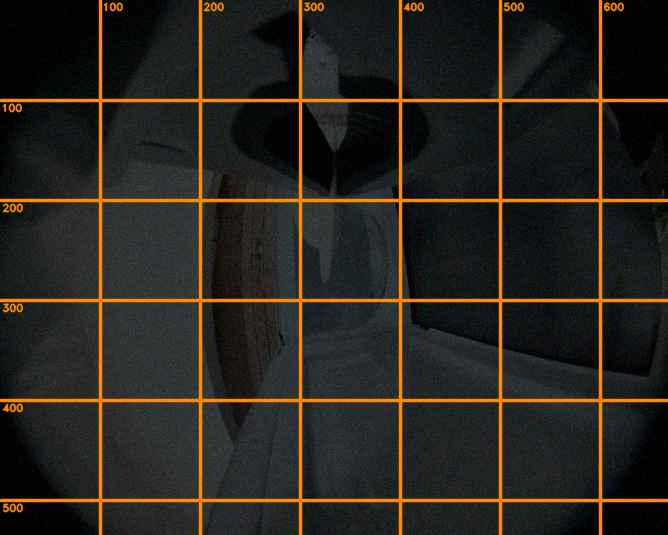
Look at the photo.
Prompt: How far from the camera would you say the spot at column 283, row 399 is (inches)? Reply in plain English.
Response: About 3.9 inches.

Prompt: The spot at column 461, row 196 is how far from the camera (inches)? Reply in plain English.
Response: I'd say 6.4 inches.

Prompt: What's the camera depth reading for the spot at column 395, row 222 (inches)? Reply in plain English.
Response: Looks like 11.5 inches.

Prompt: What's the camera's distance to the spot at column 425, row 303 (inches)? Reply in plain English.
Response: About 9.9 inches.

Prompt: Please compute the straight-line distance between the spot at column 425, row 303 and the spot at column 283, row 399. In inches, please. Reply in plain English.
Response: roughly 10.1 inches

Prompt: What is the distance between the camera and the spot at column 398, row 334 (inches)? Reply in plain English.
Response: I'd say 9.4 inches.

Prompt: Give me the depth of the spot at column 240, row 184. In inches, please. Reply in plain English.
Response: Roughly 29.8 inches from the viewpoint.

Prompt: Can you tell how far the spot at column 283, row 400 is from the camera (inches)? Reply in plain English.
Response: That's 3.9 inches.

